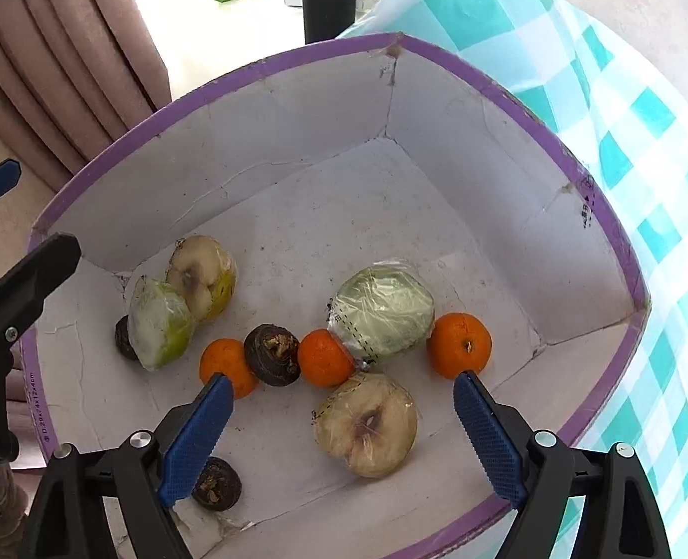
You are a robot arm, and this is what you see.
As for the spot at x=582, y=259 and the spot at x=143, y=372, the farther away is the spot at x=143, y=372.
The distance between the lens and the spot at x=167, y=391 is 8.0 inches.
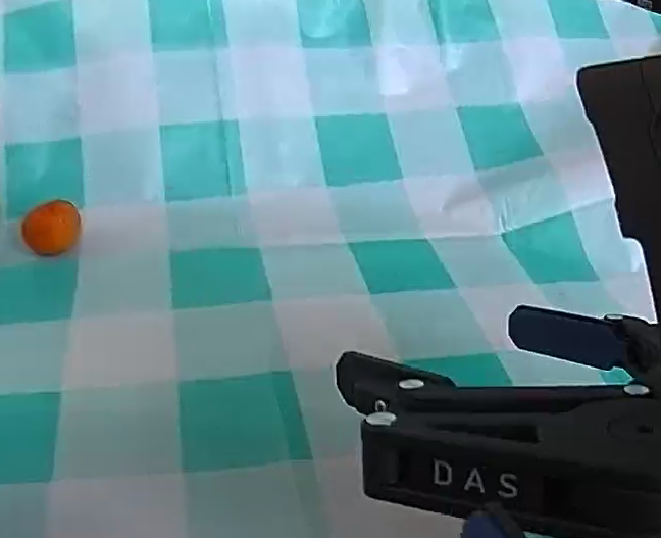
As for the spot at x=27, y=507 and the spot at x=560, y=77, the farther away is the spot at x=560, y=77.
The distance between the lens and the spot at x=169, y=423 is 10.8 inches.
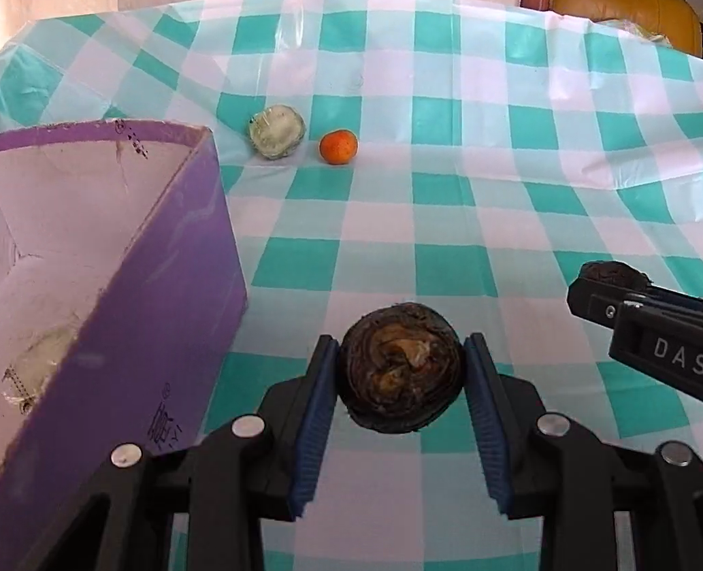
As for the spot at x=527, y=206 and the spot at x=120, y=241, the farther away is the spot at x=527, y=206.
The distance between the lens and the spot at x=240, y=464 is 2.8 inches.
